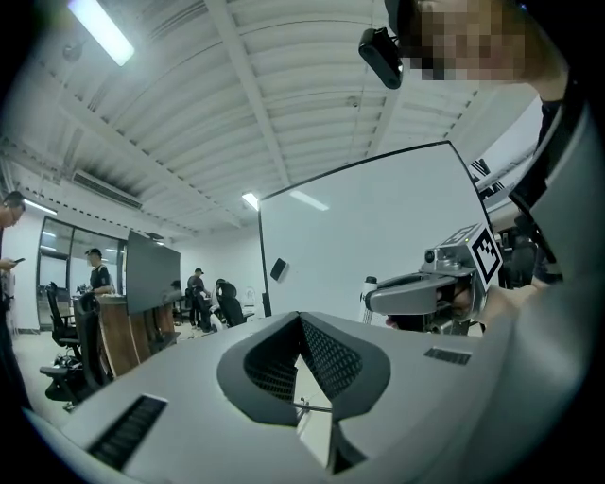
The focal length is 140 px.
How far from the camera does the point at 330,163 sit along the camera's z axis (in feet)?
7.73

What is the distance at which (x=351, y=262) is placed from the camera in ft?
2.01

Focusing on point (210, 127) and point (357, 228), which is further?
point (210, 127)

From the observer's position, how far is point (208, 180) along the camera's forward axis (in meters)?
2.18

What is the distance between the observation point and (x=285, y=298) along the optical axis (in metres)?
0.71

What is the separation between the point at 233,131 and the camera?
1.43 m

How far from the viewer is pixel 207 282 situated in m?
3.79

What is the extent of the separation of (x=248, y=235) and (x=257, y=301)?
1.85 m

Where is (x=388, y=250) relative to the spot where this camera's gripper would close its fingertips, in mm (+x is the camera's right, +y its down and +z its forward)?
(373, -10, 447)

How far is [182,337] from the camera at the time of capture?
2.31 m

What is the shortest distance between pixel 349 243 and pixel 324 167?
7.538 feet

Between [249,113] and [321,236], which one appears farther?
[249,113]

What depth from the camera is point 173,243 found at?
4.24 metres

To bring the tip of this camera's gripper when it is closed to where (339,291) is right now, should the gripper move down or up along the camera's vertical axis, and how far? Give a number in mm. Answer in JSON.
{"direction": "down", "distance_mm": 182}

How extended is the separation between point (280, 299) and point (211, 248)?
4265 millimetres

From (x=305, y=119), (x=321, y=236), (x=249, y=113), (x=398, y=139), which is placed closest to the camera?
(x=321, y=236)

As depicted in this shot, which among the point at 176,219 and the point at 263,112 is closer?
the point at 263,112

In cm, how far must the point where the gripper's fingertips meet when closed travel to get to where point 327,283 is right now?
56.3

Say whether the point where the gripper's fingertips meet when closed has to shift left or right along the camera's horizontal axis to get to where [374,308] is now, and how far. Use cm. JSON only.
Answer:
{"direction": "right", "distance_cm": 7.7}

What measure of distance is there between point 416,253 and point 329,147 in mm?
2109

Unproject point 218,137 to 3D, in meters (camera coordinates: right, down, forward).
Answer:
(-1.036, -1.305, 1.443)

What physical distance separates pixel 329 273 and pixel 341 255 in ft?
0.33

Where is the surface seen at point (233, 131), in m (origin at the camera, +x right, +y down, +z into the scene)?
(-0.835, -1.343, 1.428)

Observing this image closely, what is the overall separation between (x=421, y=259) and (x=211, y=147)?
2.43 m

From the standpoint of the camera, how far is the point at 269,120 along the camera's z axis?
1394 millimetres

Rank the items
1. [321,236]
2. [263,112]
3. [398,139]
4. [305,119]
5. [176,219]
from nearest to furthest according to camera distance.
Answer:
[321,236]
[263,112]
[305,119]
[398,139]
[176,219]

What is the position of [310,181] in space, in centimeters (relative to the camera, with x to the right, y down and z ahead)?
(5.6, -31.9, 75.2)
